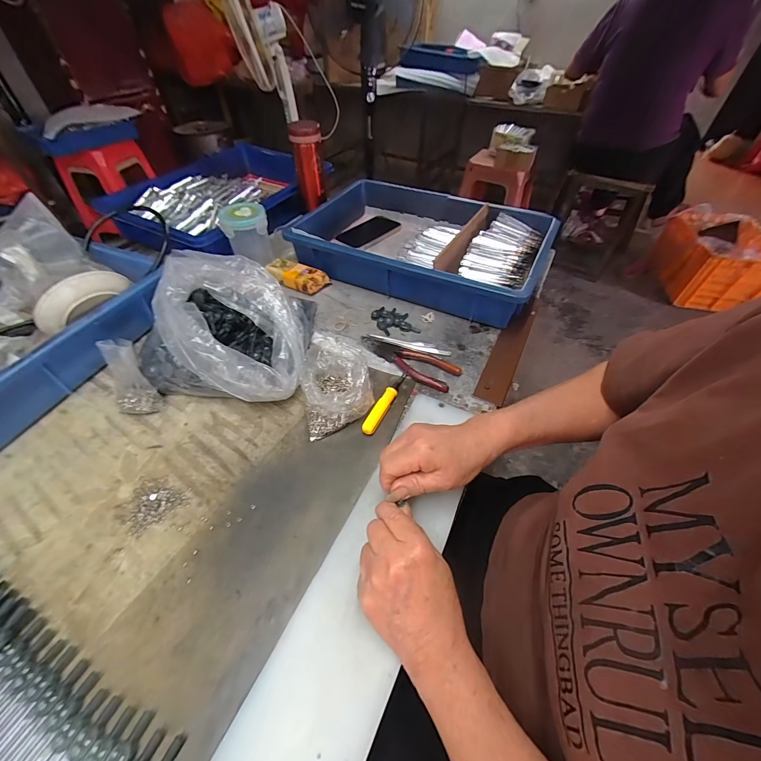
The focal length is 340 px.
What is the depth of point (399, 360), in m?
0.48
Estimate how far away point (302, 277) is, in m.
0.59
